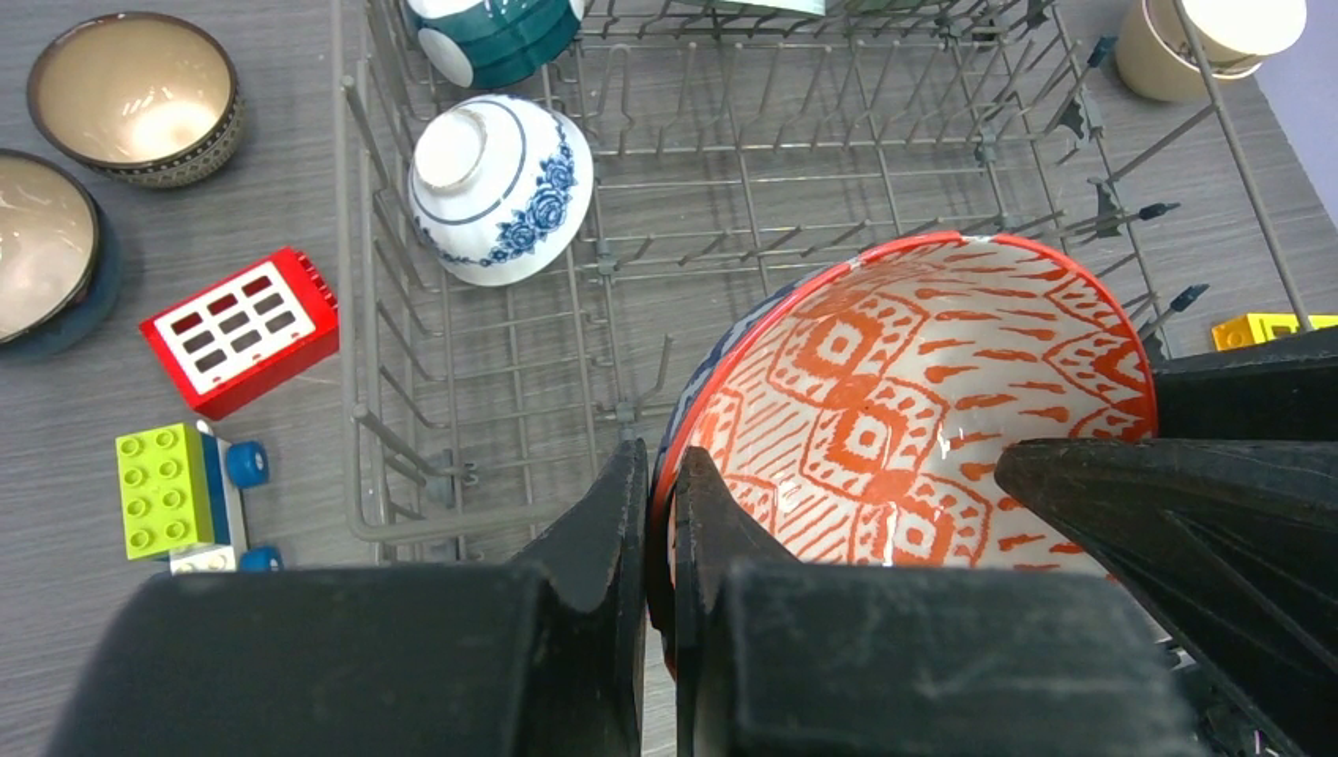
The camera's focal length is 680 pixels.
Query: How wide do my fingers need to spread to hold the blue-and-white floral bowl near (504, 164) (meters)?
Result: Approximately 0.096 meters.
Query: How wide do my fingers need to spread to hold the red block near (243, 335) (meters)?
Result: Approximately 0.069 meters.
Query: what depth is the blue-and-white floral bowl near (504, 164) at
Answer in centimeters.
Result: Approximately 36.7 centimeters.
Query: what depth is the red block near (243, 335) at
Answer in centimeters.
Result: Approximately 40.5 centimeters.
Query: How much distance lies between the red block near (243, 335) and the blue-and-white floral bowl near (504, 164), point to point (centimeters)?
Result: Approximately 19.2 centimeters.
